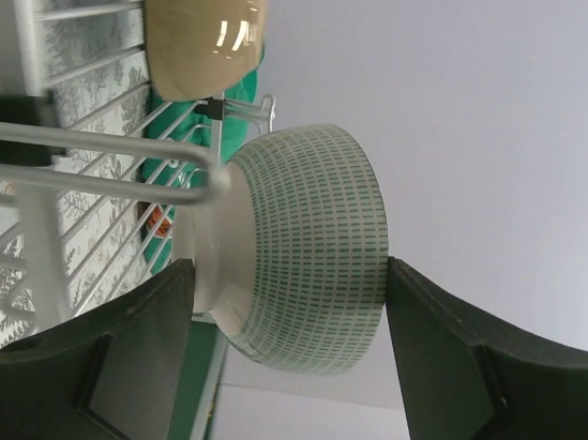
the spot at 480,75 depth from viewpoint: 0.58 m
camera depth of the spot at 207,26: 0.23 m
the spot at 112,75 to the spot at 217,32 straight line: 0.12 m
